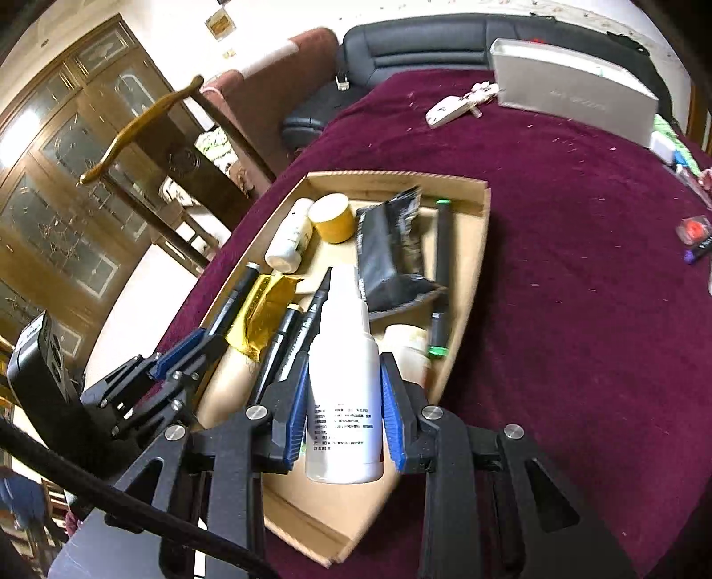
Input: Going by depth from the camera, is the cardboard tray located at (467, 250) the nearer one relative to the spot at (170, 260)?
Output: yes
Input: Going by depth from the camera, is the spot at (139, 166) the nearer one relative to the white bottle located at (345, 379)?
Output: no
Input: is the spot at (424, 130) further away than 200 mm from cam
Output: yes
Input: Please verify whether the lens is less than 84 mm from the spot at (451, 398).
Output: no
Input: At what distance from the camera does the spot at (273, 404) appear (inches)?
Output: Looks like 3.2 in.
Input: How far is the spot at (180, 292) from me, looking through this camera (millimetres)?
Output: The camera is 1552 mm from the spot at (180, 292).
